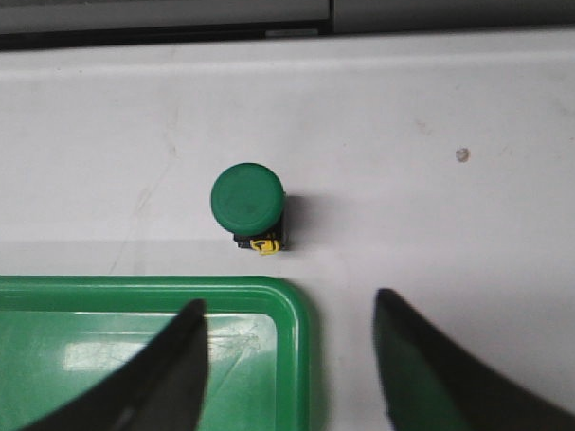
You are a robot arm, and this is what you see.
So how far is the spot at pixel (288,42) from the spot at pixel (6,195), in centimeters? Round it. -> 23 cm
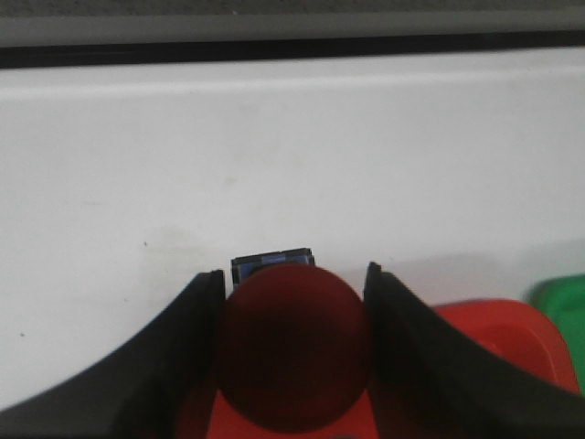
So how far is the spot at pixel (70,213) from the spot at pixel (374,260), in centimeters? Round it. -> 19 cm
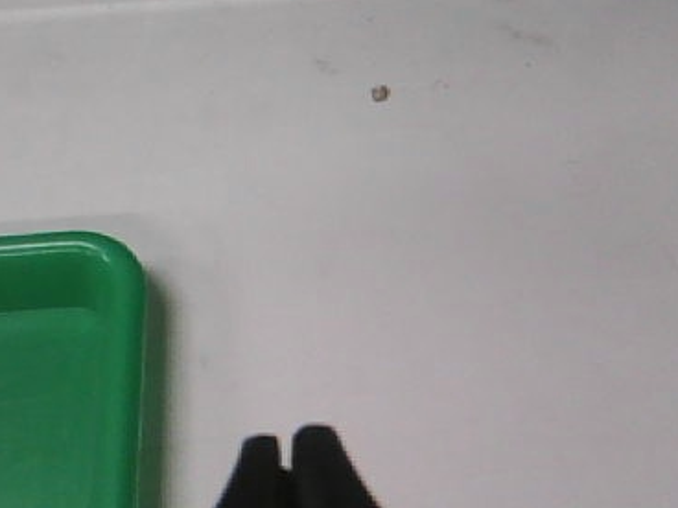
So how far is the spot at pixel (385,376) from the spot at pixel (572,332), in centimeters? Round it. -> 7 cm
